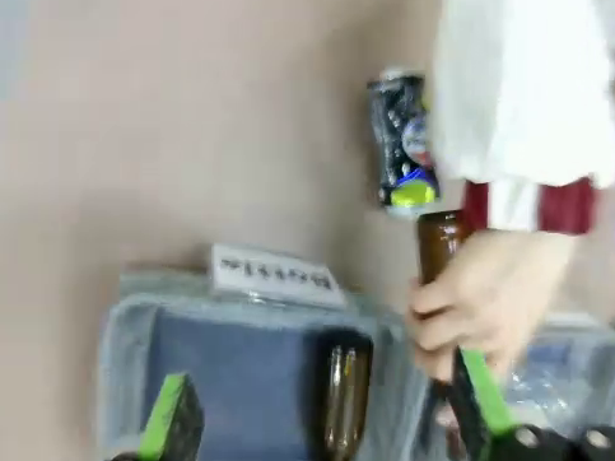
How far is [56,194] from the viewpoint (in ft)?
1.127

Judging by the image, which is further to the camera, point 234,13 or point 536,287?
point 234,13

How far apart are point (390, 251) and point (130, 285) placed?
254 millimetres

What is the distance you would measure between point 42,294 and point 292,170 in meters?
0.246

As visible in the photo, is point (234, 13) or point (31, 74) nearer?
point (31, 74)

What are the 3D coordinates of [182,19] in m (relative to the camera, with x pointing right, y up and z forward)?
(-0.107, 0.183, 0.363)

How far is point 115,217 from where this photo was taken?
363 millimetres

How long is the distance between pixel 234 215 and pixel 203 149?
6.4cm

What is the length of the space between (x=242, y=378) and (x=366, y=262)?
0.537ft

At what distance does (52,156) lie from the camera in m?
0.339

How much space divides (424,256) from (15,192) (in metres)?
0.338

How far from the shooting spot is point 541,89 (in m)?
0.228

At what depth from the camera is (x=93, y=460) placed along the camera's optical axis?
14.69 inches

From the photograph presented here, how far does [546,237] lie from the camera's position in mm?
261

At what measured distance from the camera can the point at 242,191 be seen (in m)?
0.399

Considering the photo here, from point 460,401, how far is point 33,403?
0.385m

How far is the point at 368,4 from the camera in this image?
419 mm

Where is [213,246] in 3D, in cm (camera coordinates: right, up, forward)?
(-8.0, -1.3, 38.9)

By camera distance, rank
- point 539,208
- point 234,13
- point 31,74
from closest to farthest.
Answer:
point 539,208
point 31,74
point 234,13

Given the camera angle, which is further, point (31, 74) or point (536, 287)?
point (31, 74)

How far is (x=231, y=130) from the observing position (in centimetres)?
39.0

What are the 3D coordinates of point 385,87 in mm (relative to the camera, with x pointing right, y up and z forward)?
(68, 125, 387)

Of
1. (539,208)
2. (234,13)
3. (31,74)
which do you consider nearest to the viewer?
(539,208)
